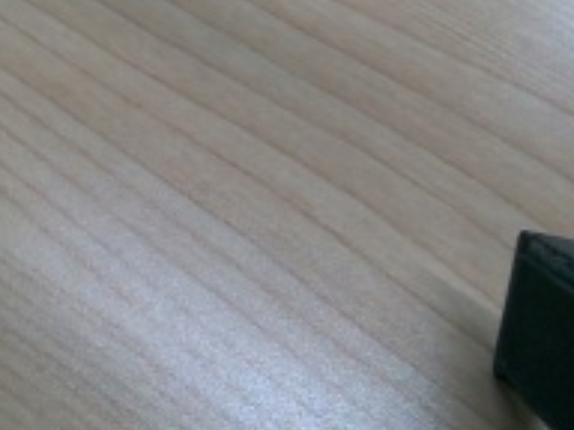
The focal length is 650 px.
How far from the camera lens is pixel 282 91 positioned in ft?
0.417

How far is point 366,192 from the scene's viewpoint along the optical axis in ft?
0.392

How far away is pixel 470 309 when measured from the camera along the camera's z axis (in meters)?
0.113

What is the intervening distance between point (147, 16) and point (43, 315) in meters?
0.066

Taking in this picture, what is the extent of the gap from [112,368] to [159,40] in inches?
2.63

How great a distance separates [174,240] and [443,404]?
4.9 cm

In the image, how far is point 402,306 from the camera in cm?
11.1

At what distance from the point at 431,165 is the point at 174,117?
0.047m

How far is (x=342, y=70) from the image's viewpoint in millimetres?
132

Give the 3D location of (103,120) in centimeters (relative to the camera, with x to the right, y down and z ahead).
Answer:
(-3.4, -1.8, 11.7)

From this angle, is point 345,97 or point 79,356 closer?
point 79,356

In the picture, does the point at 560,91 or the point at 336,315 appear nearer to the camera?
the point at 336,315

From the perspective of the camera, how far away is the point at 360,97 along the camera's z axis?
0.129m

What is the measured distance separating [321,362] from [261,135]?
0.140 ft

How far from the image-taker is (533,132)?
132 millimetres

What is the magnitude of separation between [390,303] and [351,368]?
1.3 cm

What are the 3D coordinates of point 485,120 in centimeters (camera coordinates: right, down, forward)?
(3.6, -1.8, 13.2)

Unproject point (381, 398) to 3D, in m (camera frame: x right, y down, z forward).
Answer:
(0.014, 0.028, 0.103)

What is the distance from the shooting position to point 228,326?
103 mm

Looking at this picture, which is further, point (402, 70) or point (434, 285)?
point (402, 70)

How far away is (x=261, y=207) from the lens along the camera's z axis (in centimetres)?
11.4
